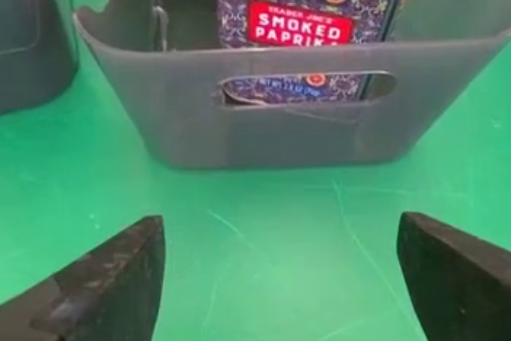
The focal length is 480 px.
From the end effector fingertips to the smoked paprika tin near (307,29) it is 10 cm.
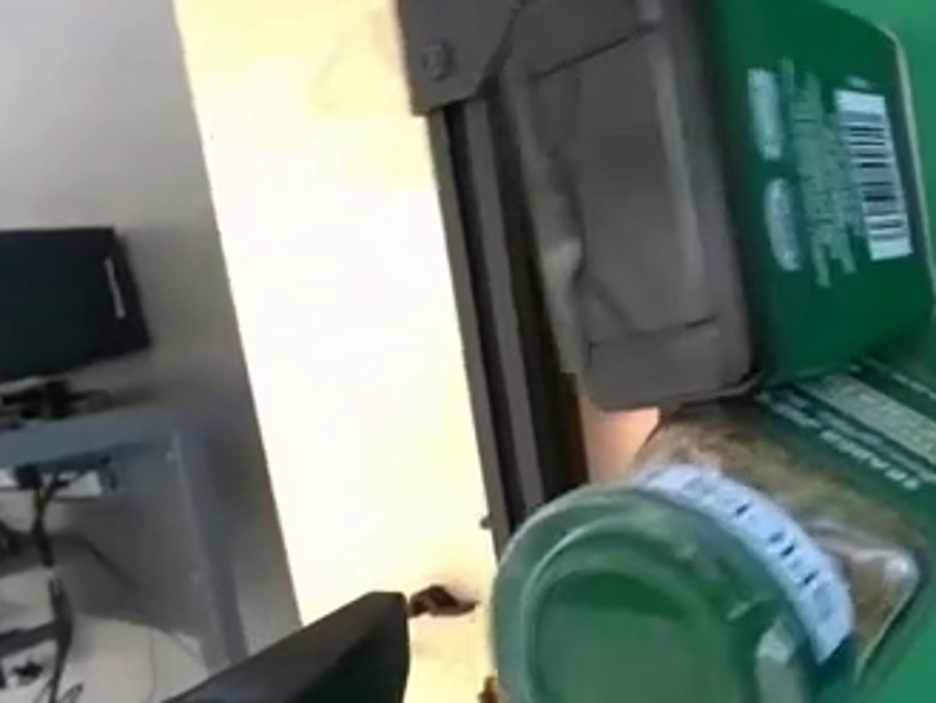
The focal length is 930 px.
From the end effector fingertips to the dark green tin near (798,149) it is 8 cm.
